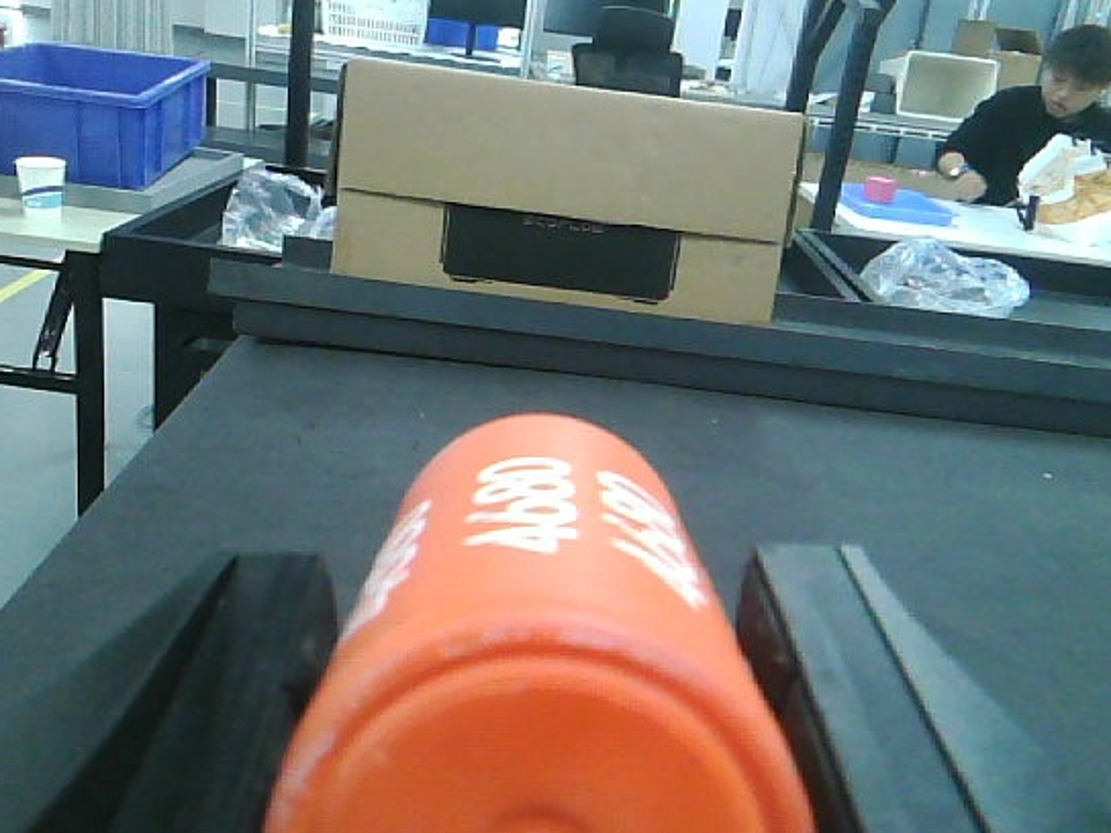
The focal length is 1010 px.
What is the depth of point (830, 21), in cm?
176.9
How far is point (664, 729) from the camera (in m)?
0.08
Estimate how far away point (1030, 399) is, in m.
1.03
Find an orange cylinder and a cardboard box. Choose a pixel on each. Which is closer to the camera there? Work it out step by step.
Orange cylinder: at (536, 697), depth ≈ 8.4 cm
Cardboard box: at (482, 182), depth ≈ 99.6 cm
Comparison: 8.4 < 99.6
Closer: orange cylinder
